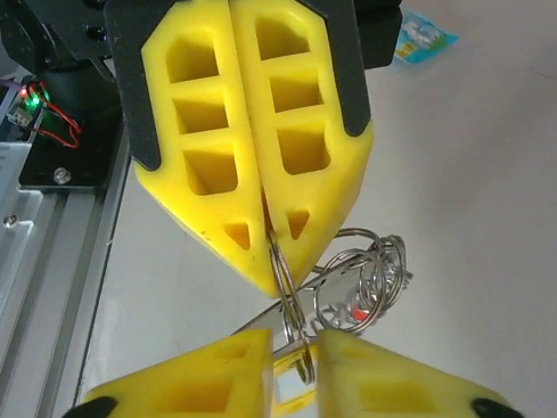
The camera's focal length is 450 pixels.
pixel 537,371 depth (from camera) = 0.306 m
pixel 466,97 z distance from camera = 0.462 m
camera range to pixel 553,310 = 0.332 m
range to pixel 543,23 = 0.553 m
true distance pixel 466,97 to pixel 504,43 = 0.124 m
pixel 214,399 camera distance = 0.074 m
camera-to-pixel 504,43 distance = 0.521 m
